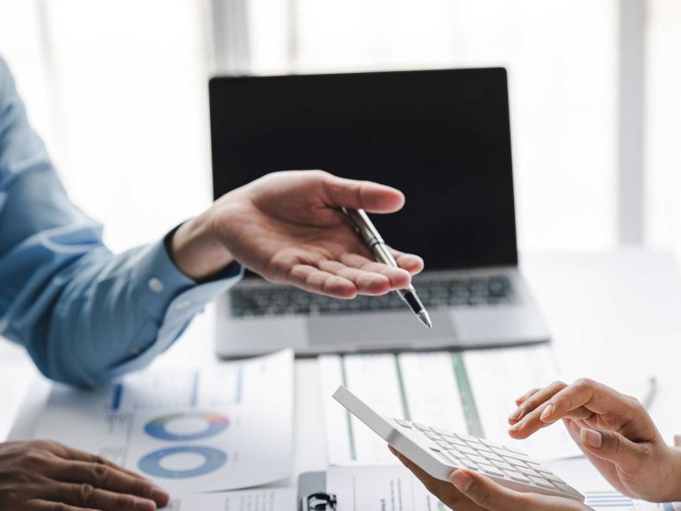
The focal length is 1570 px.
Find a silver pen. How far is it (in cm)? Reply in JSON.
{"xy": [384, 258], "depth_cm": 122.2}
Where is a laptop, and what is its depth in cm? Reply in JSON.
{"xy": [433, 218], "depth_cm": 152.3}
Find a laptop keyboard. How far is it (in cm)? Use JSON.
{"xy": [368, 304], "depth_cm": 151.2}
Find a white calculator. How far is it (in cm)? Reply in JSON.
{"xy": [459, 452], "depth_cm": 109.5}
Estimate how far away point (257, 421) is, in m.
1.314
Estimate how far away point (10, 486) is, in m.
1.162
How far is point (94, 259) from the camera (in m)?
1.452
